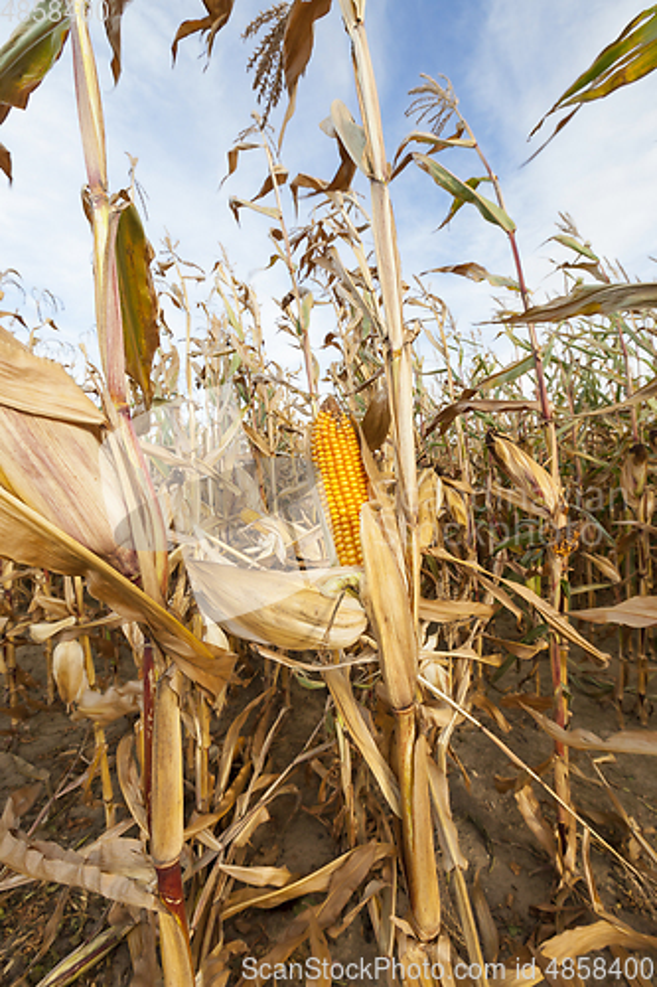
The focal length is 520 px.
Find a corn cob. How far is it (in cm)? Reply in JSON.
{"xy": [340, 478], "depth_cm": 58.1}
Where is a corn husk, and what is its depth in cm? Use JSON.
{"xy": [279, 605], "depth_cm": 47.7}
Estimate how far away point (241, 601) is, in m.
0.473
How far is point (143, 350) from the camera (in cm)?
56.8
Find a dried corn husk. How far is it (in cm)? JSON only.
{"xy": [389, 612], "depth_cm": 49.3}
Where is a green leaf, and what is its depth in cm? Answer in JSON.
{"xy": [137, 299], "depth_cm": 55.5}
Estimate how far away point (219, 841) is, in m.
0.680
